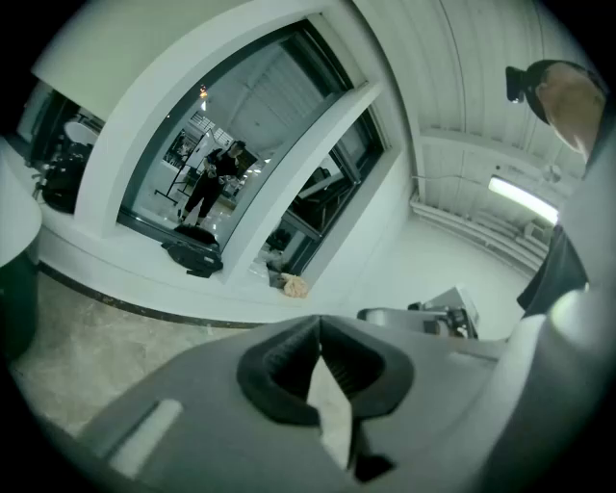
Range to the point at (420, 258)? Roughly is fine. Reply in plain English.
I'd estimate 216 cm.
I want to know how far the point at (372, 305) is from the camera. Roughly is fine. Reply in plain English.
The camera is 237 cm from the point at (372, 305).
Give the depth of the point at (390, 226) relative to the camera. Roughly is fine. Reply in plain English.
That's 202 cm.
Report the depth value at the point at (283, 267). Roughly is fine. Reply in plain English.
Estimated at 175 cm.
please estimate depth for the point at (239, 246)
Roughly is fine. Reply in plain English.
Somewhere near 89 cm.
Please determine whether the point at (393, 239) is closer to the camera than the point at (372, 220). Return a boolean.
false
